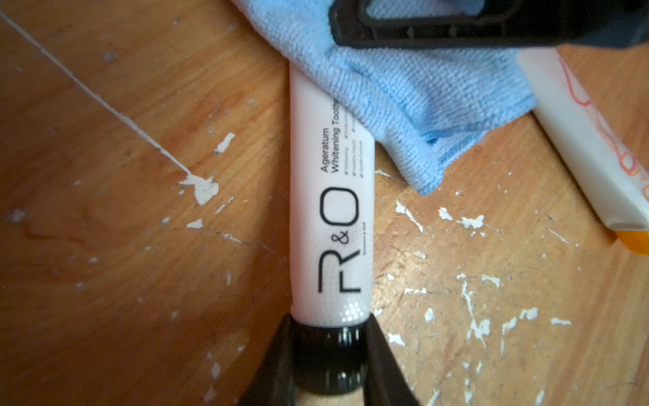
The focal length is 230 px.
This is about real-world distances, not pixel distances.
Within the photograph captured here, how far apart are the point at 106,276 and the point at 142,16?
98 millimetres

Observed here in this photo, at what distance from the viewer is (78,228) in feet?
0.265

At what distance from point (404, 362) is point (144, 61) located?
0.171 meters

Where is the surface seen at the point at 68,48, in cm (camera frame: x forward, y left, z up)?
(8.6, 9.8, 5.3)

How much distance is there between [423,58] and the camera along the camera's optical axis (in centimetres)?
9.5

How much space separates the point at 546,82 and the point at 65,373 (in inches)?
10.42

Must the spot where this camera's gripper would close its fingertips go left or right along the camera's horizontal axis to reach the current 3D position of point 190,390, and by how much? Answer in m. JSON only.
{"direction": "left", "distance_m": 0.051}

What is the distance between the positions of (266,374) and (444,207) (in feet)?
0.372

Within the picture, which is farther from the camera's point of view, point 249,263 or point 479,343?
point 479,343

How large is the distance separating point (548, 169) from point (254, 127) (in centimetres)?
19.6

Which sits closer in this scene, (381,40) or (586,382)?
(381,40)

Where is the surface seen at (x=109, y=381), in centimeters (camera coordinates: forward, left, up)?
(7.9, 7.5, -5.9)

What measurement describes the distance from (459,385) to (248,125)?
0.161 metres

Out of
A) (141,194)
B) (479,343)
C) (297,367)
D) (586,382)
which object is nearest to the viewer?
(297,367)

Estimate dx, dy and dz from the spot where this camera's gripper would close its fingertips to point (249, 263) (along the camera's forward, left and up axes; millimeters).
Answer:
(0, 33, 25)

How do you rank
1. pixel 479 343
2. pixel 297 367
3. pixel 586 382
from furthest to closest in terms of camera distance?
pixel 586 382 > pixel 479 343 > pixel 297 367

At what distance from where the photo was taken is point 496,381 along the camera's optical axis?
12.5cm

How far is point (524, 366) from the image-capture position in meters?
0.132

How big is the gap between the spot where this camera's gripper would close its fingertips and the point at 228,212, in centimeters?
6.1

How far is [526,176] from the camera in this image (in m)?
0.151

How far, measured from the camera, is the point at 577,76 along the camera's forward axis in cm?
17.8

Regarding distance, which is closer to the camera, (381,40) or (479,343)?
(381,40)

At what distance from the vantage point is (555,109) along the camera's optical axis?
5.68 inches

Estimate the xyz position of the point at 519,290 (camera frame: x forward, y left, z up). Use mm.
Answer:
(138, -118, -53)

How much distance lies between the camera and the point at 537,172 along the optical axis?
0.154 meters

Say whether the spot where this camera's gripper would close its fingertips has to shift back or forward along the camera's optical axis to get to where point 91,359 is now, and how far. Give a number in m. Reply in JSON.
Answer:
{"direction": "back", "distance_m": 0.017}

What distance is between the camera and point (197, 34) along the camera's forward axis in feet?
0.327
